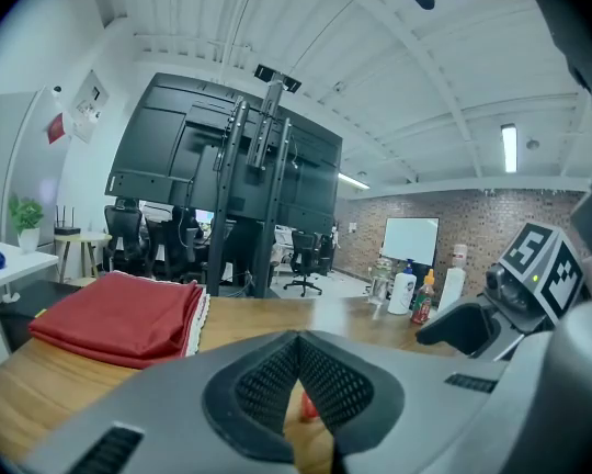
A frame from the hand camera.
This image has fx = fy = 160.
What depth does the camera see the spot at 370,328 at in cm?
39.9
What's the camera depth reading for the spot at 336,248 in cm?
590.0
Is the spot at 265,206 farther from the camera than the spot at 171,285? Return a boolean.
True
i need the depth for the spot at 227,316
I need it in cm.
36.2
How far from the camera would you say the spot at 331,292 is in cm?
316.7
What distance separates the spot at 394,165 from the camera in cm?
312.1
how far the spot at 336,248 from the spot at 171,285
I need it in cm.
581.2
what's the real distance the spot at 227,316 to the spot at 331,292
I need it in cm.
308.0
